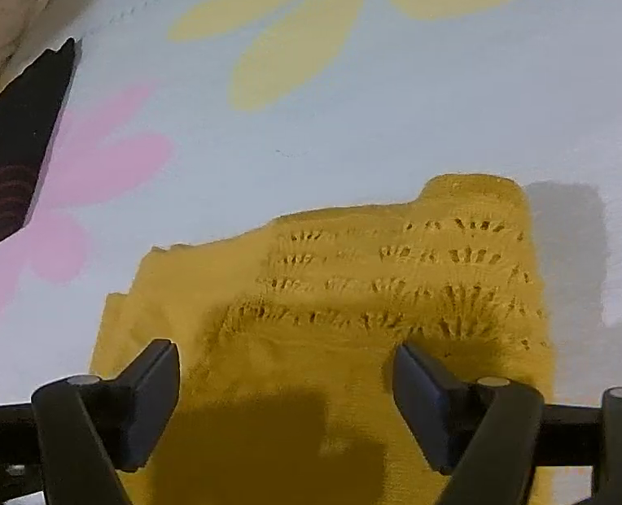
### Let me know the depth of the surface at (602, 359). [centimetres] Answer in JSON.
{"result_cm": 19.0}

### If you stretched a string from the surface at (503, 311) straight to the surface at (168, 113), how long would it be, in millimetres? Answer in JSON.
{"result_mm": 320}

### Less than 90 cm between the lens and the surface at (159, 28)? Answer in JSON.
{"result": true}

